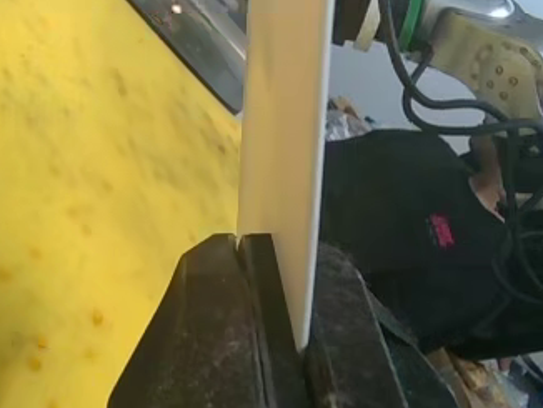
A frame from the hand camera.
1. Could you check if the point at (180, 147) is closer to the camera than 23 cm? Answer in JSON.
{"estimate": false}
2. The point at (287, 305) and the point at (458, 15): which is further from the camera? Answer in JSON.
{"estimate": "point at (458, 15)"}
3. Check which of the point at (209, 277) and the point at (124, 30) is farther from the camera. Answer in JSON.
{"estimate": "point at (124, 30)"}
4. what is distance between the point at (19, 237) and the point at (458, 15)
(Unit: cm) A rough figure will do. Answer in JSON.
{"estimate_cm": 34}
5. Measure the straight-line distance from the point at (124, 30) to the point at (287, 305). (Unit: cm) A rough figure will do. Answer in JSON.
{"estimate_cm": 35}
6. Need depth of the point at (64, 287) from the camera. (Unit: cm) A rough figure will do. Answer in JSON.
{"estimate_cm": 21}
